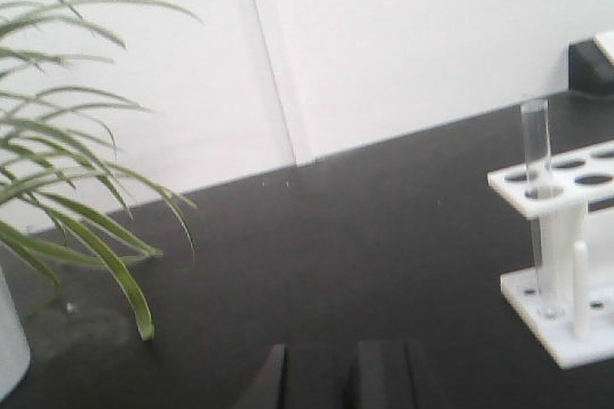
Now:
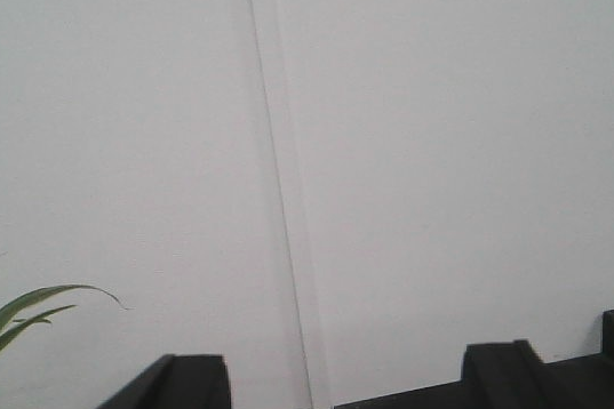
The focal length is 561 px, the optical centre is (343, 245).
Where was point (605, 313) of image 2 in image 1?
[570, 45]
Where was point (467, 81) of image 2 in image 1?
out of view
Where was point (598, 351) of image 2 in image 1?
[565, 87]
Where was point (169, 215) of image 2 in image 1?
out of view
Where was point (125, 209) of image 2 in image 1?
out of view
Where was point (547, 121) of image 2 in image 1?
out of view
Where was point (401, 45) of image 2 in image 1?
out of view
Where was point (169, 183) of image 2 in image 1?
out of view
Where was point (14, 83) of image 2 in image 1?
out of view
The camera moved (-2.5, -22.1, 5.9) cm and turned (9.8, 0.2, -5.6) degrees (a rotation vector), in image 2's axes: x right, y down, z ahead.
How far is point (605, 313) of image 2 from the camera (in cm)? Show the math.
Match in image 1: (570, 45)
Lens distortion: small
Without the rotation = (570, 45) rotated by (-9.8, -0.2, 5.6) degrees = (572, 170)
Shift in y = 170 - 313 = -143 px
Pixels from centre = 170 - 245 = -75 px
Depth = (focal length · move down - pixels from centre · move ahead) / shift = (561 · (-22.1) - (-75) · 5.9) / (-143) = (-12398.1 - (-442.5)) / (-143) = -11955.6 / (-143) = 83.6 cm
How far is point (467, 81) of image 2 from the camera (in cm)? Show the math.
Match in image 1: out of view, so can't triangulate
Depth by eye ≈ 71.9 cm
